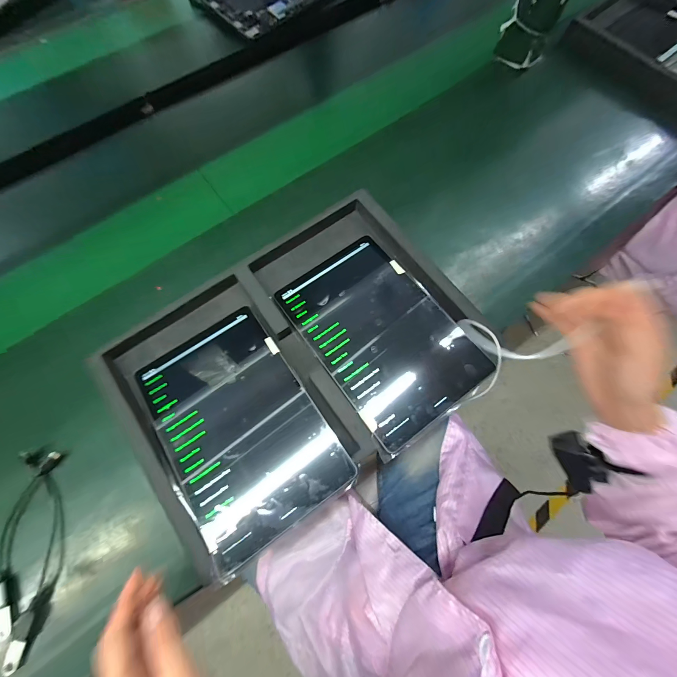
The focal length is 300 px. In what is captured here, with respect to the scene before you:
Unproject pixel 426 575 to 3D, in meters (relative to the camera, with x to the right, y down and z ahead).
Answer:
(0.114, 0.309, 0.387)

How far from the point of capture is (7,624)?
311 mm

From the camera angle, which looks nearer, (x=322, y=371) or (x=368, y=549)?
(x=322, y=371)

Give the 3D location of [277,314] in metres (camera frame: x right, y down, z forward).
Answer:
(-0.079, -0.031, 0.385)

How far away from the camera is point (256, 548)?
11.87 inches

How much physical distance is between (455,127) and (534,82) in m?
0.185

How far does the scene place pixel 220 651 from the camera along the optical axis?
851mm

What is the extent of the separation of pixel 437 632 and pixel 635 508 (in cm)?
25.3

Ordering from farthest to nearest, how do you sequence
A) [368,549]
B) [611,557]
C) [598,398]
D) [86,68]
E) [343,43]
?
1. [343,43]
2. [86,68]
3. [368,549]
4. [598,398]
5. [611,557]

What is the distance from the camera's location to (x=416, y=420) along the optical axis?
33.9 centimetres

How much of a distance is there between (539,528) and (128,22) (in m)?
1.815

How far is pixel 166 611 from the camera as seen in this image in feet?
0.807

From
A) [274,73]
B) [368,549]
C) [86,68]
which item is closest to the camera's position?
[368,549]

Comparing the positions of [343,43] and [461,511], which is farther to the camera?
[343,43]

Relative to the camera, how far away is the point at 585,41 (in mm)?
550

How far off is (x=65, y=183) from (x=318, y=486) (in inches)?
31.46

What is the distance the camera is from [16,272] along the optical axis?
0.425 metres

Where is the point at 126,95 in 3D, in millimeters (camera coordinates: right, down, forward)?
(-546, -626, 767)

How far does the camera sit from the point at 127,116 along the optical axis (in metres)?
0.559

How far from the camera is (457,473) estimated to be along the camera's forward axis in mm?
475

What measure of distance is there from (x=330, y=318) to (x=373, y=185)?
781 mm

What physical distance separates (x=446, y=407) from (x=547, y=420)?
95.3 centimetres
